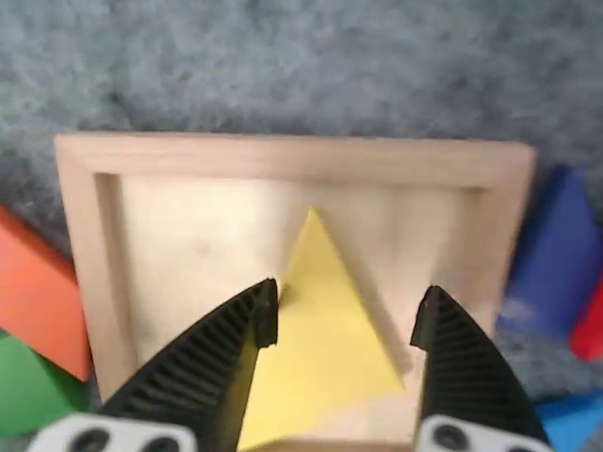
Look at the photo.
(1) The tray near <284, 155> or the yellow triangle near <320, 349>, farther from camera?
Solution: the yellow triangle
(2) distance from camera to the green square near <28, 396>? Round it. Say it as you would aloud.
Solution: sixteen centimetres
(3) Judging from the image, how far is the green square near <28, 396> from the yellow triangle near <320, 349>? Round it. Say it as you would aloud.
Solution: eleven centimetres
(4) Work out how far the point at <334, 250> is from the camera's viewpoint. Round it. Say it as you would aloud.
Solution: fourteen centimetres
